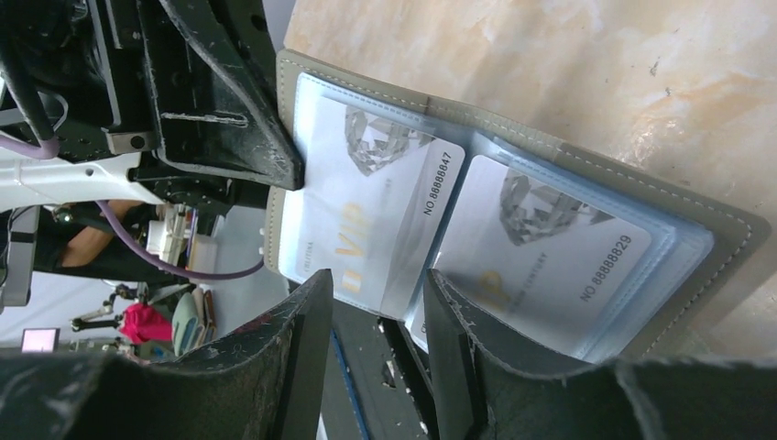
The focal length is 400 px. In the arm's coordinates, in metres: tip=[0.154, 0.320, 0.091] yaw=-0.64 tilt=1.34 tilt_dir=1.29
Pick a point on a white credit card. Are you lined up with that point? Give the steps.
White credit card: at (541, 254)
Spot straight below the gripper: (404, 280)
Offset right in the picture ≈ 0.051 m
Offset up in the picture ≈ 0.004 m
Picture right, in the arm's axes = (cos(yaw), sin(yaw)) = (cos(-0.64), sin(-0.64)) = (0.802, -0.597)
Picture up, in the arm's axes = (-sin(yaw), cos(yaw)) = (0.597, 0.802)
Move = offset right · picture right + offset up · picture up = 0.051 · (0.802, -0.597) + 0.004 · (0.597, 0.802) = (0.043, -0.027) m
New position = tip + move = (0.154, 0.320) + (0.043, -0.027) = (0.197, 0.293) m
Distance to move = √(0.043² + (-0.027)²) = 0.051 m
Lined up (within 0.02 m)? 0.051 ≥ 0.02, so no
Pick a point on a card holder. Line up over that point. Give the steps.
Card holder: at (740, 229)
Spot straight below the gripper: (404, 280)
Offset right in the picture ≈ 0.094 m
Offset up in the picture ≈ 0.008 m
Picture right, in the arm's axes = (cos(yaw), sin(yaw)) = (cos(-0.64), sin(-0.64)) = (0.802, -0.597)
Picture up, in the arm's axes = (-sin(yaw), cos(yaw)) = (0.597, 0.802)
Move = offset right · picture right + offset up · picture up = 0.094 · (0.802, -0.597) + 0.008 · (0.597, 0.802) = (0.080, -0.050) m
New position = tip + move = (0.154, 0.320) + (0.080, -0.050) = (0.234, 0.270) m
Distance to move = √(0.080² + (-0.050)²) = 0.094 m
Already lined up (within 0.02 m)? 0.094 ≥ 0.02, so no
